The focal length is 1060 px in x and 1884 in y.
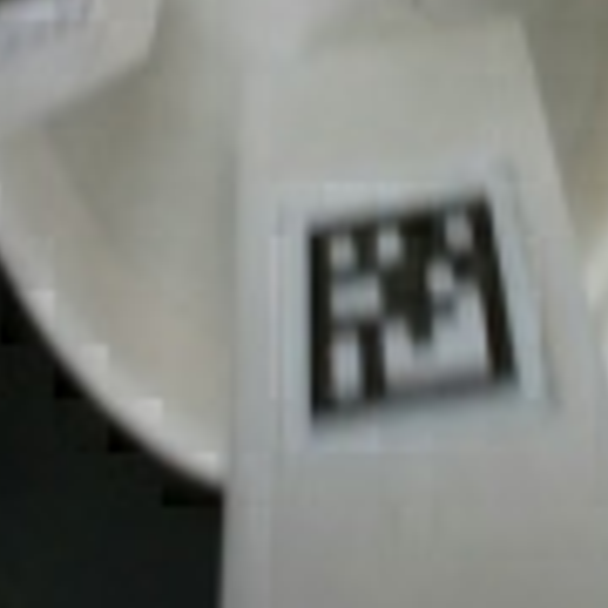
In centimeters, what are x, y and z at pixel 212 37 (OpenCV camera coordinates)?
(-1.4, -2.3, 16.1)

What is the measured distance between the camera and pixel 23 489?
0.597 feet

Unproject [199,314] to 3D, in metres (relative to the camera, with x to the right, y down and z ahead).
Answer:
(-0.016, 0.001, 0.168)

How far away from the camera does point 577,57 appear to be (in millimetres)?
158

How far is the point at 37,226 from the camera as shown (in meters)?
0.160

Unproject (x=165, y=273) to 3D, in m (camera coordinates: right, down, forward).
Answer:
(-0.021, -0.003, 0.168)

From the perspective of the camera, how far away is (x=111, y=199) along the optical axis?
16.6 centimetres

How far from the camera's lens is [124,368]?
16.0 centimetres

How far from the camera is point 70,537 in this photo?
7.24 inches

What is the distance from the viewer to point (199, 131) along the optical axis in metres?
0.165

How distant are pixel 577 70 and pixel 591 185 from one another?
1.3 centimetres

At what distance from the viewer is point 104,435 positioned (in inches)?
7.09

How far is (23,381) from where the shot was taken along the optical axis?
0.178m
